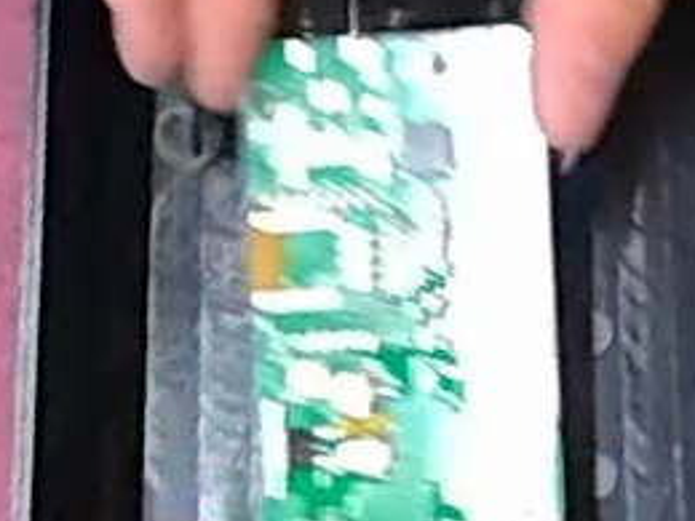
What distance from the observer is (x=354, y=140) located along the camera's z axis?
261mm

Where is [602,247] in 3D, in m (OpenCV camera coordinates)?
(0.047, -0.002, 0.293)

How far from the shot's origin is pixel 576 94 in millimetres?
249

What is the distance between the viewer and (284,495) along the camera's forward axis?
25.9cm

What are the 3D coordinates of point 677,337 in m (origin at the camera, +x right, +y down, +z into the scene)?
(0.059, 0.014, 0.287)

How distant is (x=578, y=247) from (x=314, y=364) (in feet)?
0.201

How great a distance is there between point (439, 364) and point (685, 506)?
0.189 feet

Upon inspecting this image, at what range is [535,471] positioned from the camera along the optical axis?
10.04 inches

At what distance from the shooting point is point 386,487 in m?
0.256

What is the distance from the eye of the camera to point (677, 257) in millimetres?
290

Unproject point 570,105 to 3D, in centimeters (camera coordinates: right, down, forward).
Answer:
(3.5, -2.4, 25.0)

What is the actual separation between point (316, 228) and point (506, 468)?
0.049 metres

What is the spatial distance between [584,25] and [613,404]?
74 millimetres

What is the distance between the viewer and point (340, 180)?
0.856ft

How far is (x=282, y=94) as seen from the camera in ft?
0.862

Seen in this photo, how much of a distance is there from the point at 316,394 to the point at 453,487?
2.6cm

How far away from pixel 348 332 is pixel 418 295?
0.041ft

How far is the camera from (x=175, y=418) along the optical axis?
299 millimetres
